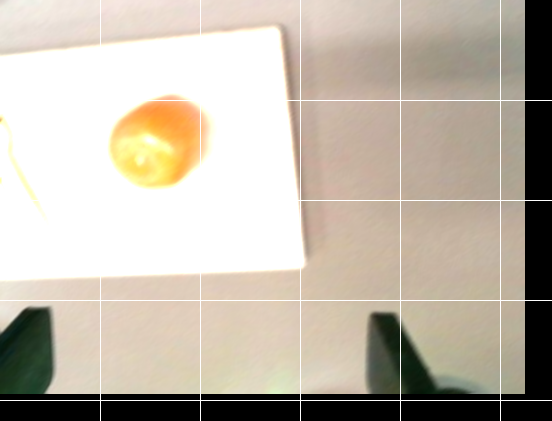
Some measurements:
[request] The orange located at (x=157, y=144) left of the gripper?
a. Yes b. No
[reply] a.
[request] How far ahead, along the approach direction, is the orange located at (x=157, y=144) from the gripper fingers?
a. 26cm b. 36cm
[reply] a.
